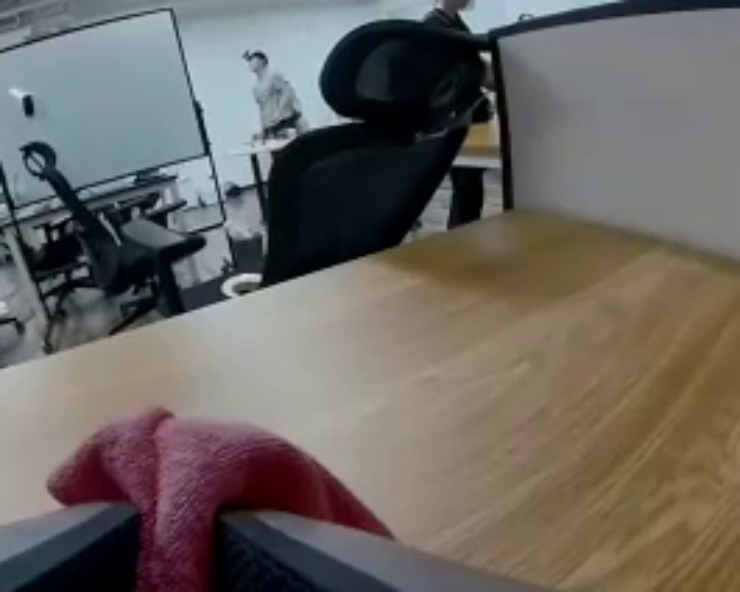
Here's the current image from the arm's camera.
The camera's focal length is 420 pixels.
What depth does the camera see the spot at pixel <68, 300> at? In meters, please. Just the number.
2.70
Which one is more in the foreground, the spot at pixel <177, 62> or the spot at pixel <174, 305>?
spot at pixel <174, 305>
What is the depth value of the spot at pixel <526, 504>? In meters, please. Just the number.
0.19
